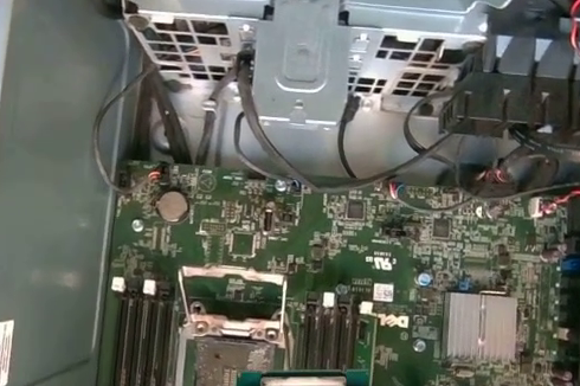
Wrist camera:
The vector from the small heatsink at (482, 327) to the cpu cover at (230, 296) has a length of 6.5 inches.
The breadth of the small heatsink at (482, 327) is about 1.8 inches.
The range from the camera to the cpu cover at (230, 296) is 12.4 inches.
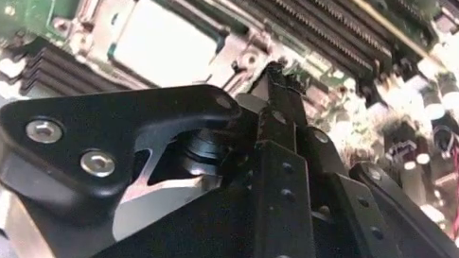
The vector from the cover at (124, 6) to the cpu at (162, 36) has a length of 0.8 inches.
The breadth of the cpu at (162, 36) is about 1.7 inches.
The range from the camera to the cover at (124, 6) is 6.3 inches.
